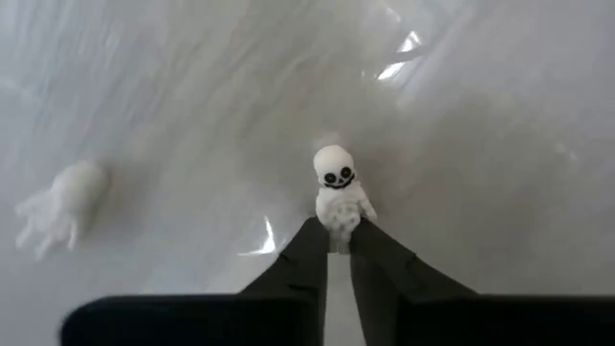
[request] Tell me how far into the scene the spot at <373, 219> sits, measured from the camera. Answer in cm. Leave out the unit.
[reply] 10.0
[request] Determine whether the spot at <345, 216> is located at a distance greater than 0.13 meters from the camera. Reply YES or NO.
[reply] NO
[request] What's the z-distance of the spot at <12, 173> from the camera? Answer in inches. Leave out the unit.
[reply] 3.8
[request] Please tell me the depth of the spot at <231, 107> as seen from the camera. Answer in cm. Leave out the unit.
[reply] 9.0
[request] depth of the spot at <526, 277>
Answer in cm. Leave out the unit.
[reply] 11.7
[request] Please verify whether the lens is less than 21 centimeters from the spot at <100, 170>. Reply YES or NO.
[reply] YES
